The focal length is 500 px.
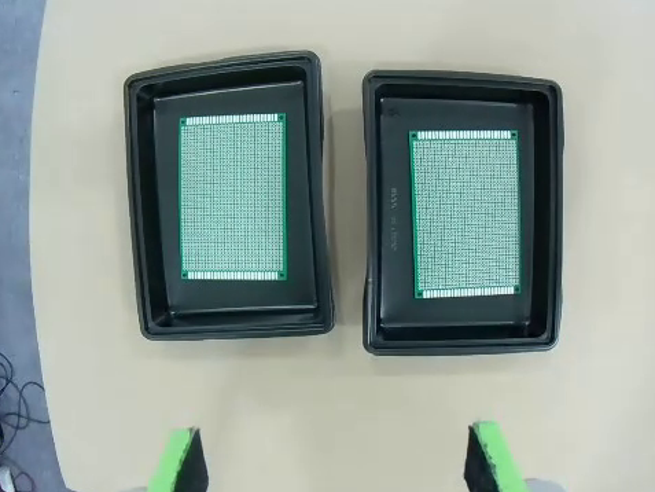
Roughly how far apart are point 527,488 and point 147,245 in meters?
0.301

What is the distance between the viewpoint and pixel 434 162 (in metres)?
0.342

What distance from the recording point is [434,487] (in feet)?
1.197

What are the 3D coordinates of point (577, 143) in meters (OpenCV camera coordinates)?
(0.187, -0.080, 0.336)

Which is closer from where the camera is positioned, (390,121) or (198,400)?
(390,121)

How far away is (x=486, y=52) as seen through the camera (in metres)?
0.334

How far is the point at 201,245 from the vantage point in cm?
35.5

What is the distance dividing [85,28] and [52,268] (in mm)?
201

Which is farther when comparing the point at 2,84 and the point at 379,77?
the point at 2,84

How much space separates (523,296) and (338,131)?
0.181 metres

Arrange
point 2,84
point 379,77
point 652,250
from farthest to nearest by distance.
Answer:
point 2,84 > point 652,250 > point 379,77

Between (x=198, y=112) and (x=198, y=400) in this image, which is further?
(x=198, y=400)

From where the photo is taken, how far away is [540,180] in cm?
32.8

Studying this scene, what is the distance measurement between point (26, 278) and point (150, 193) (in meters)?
1.210

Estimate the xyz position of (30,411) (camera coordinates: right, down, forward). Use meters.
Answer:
(-0.961, 0.514, 1.331)

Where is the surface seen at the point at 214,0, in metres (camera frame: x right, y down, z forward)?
(-0.086, -0.189, 0.342)

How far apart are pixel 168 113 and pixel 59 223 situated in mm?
128

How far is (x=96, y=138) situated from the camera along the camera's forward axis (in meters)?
0.356

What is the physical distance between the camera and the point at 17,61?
1206 millimetres

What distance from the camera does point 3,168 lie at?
4.066 feet

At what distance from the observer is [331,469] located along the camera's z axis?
1.208 ft

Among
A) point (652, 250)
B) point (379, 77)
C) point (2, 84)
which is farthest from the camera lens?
point (2, 84)

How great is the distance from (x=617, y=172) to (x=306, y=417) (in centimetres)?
30.8
